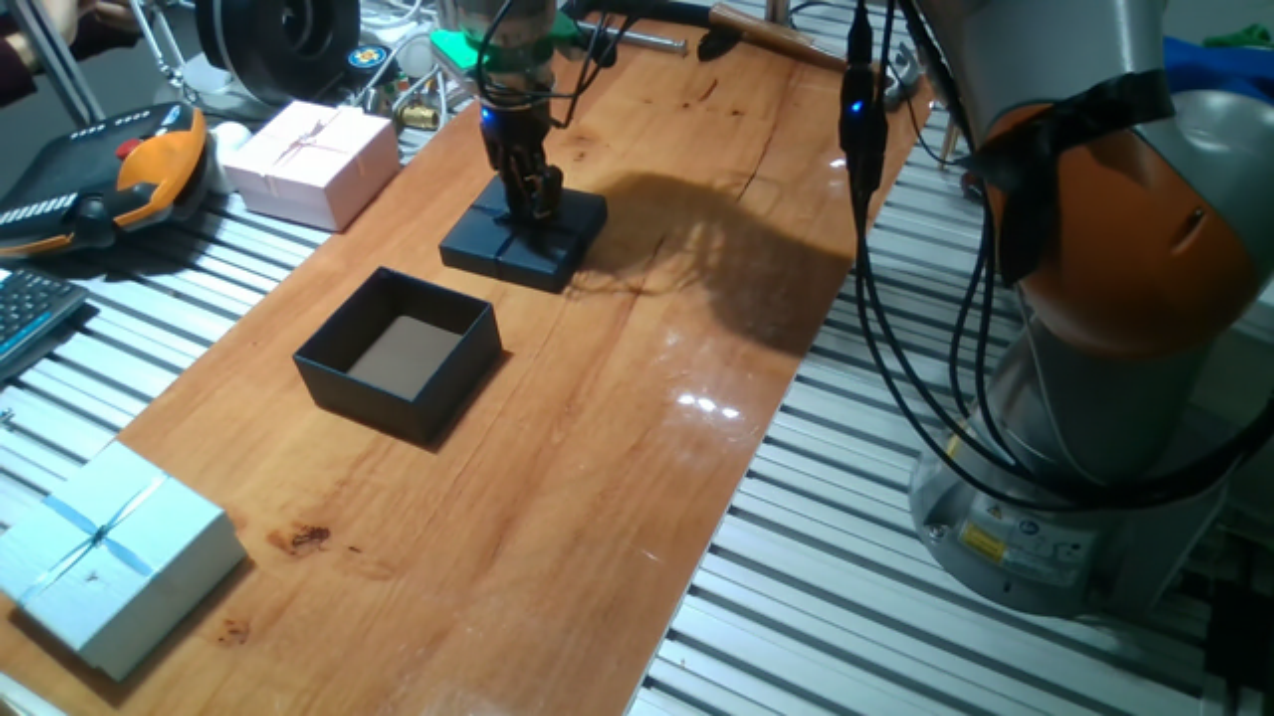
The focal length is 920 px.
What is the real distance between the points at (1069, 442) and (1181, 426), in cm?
7.6
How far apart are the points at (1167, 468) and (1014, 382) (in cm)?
12.0
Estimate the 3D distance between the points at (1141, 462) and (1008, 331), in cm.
13.3
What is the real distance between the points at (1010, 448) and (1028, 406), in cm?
3.6
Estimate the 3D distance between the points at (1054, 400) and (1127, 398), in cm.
4.8
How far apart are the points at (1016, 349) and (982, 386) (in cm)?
3.9
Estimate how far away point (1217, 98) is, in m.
0.549
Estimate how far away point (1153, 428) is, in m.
0.647
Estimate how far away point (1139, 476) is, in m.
0.658
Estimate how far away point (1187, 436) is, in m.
0.655
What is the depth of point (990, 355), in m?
0.719
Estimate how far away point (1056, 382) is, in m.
0.669
